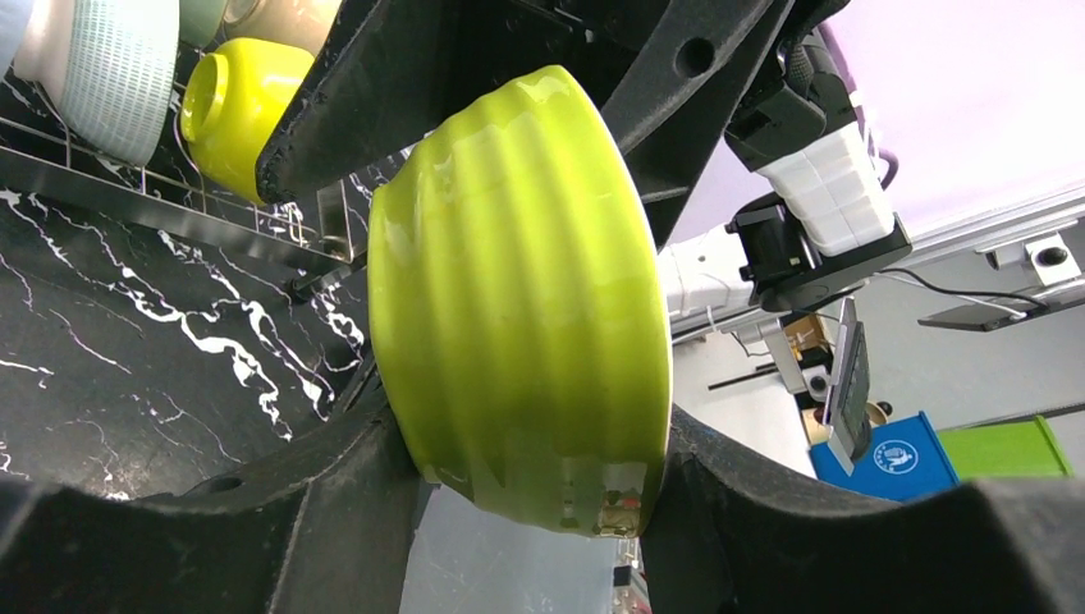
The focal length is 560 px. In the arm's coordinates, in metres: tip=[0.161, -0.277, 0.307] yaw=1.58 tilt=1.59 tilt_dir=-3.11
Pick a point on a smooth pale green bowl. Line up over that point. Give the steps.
Smooth pale green bowl: at (521, 326)
Going straight down, the gripper lands at: (13, 559)
Offset right in the picture ≈ -0.047 m (as if seen from straight overhead; perspective puts the point's pixel right of the landing spot)
Offset up in the picture ≈ -0.029 m (as if seen from straight overhead; perspective puts the point's pixel above the landing spot)
Picture right, in the arm's axes = (cos(yaw), sin(yaw)) = (cos(1.58), sin(1.58)) = (-0.009, 1.000)
Picture up, in the arm's axes = (-sin(yaw), cos(yaw)) = (-1.000, -0.009)
Move = offset right · picture right + offset up · picture up = -0.047 · (-0.009, 1.000) + (-0.029) · (-1.000, -0.009) = (0.029, -0.047) m
New position = tip + move = (0.161, -0.277) + (0.029, -0.047) = (0.190, -0.324) m
Length of the move = √(0.029² + (-0.047)²) = 0.055 m
Lined up to begin with (within 0.02 m)? 0.055 ≥ 0.02, so no
